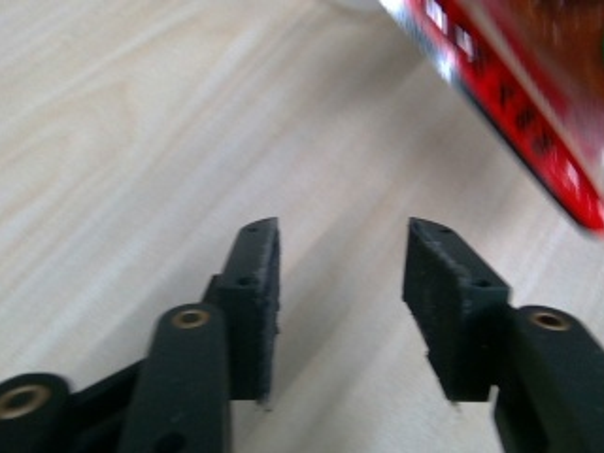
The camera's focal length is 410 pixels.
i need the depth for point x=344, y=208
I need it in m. Estimated at 0.155 metres.
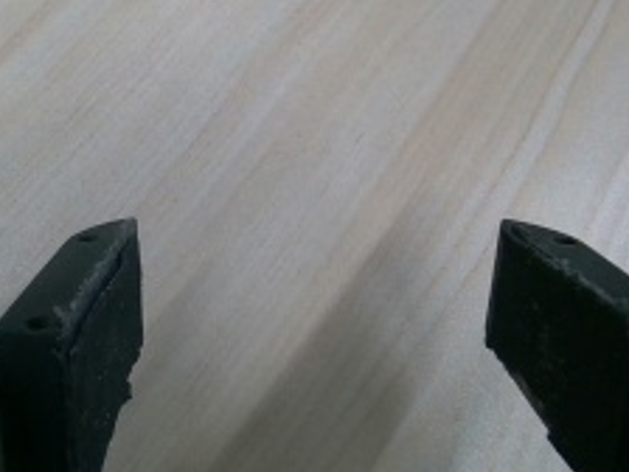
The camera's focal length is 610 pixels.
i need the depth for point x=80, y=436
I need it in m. Estimated at 0.068 metres.
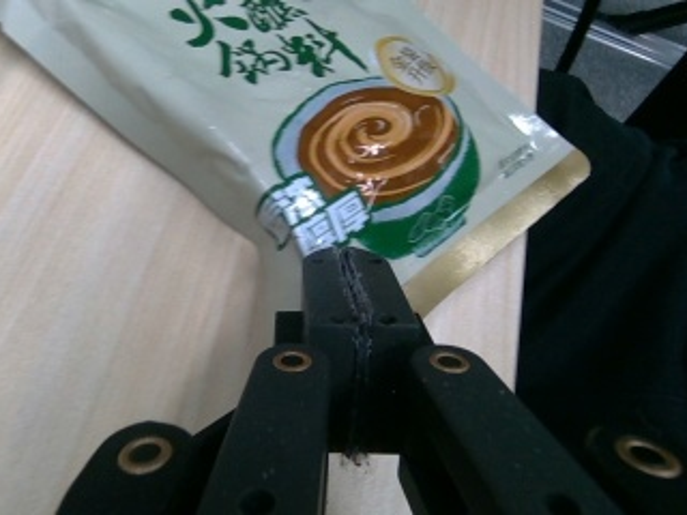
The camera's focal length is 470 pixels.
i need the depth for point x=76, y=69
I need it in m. Estimated at 0.128 metres.
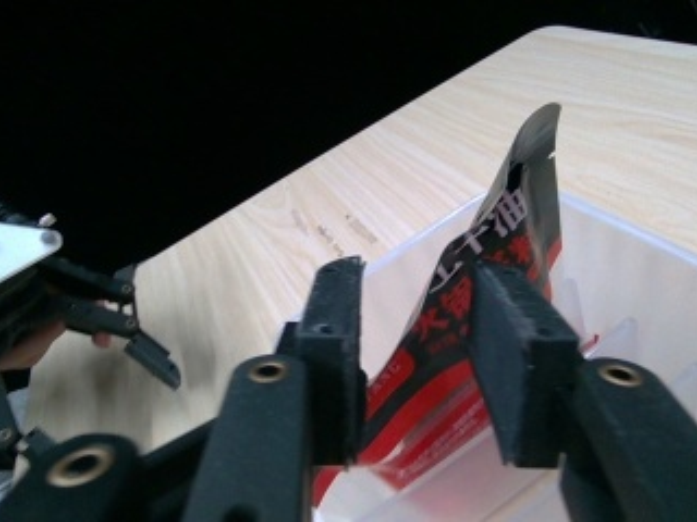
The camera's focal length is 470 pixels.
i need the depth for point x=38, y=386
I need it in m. Estimated at 0.380 metres.
